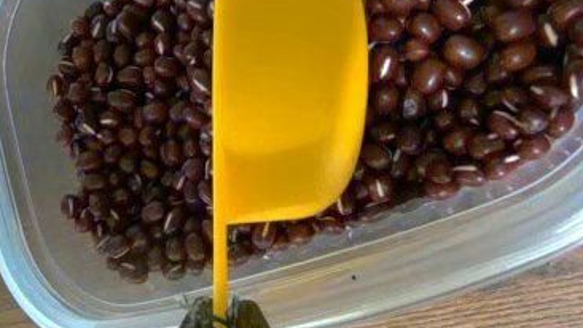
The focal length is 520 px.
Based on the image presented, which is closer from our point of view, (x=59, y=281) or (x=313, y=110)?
(x=313, y=110)

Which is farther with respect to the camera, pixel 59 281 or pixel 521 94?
pixel 59 281

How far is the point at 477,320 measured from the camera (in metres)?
0.156

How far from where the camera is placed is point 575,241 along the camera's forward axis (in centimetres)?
8.5

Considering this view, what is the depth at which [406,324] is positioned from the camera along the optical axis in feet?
0.538

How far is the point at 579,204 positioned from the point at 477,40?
0.046m

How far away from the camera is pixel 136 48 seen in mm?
145

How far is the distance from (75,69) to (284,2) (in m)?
0.077

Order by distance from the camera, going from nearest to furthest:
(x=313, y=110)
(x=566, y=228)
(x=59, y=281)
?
(x=566, y=228)
(x=313, y=110)
(x=59, y=281)

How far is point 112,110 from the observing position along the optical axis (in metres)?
0.144

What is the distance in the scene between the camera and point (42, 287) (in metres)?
0.129

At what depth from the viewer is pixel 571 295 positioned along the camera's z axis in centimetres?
14.6

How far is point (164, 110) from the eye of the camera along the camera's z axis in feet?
0.455

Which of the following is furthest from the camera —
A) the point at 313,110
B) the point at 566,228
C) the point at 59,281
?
the point at 59,281

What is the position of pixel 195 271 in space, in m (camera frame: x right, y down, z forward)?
(-0.027, 0.030, 0.142)

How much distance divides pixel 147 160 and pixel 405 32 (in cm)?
7.6

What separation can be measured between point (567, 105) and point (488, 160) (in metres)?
0.018

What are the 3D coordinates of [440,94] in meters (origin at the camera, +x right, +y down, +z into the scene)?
(0.033, -0.016, 0.118)

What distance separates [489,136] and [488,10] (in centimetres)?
2.7

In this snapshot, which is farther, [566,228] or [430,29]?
[430,29]

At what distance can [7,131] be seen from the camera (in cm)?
14.0

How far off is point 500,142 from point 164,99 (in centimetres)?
8.4

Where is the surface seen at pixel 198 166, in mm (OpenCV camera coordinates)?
(-25, 1, 135)
